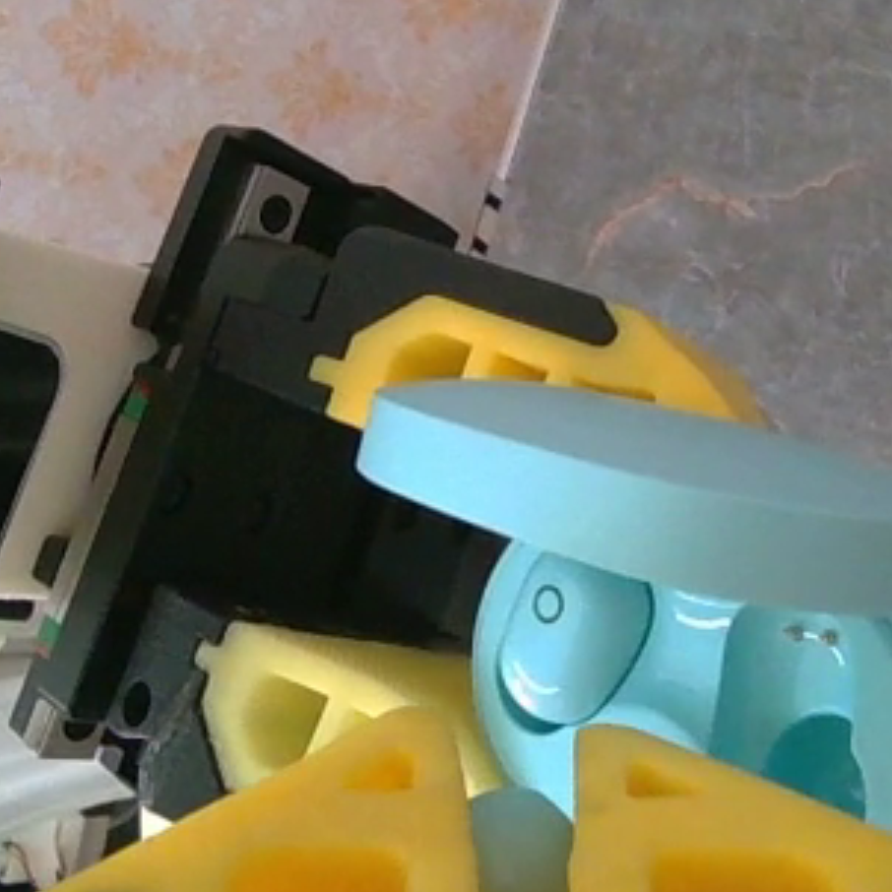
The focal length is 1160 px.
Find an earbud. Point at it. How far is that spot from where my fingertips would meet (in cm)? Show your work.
Where the fingertips would meet: pixel (536, 776), depth ≈ 9.3 cm
Earbud: pixel (583, 618), depth ≈ 12.4 cm
Ahead = object depth - fingertip depth = 12.4 - 9.3 = 3.1 cm
Right of the fingertips ≈ 0.5 cm
Down from the fingertips ≈ -0.5 cm
Straight-line distance = sqrt(ahead^2 + right^2 + down^2) = sqrt(3.1^2 + 0.5^2 + (-0.5)^2) = 3.2 cm
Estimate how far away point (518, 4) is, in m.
0.727
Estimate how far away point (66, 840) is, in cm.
126.0
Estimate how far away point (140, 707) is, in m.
0.155
